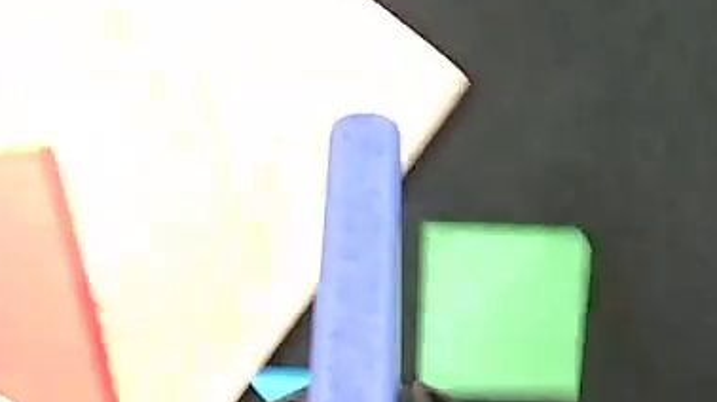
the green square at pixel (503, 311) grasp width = 3.9 centimetres
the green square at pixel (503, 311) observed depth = 19.1 centimetres
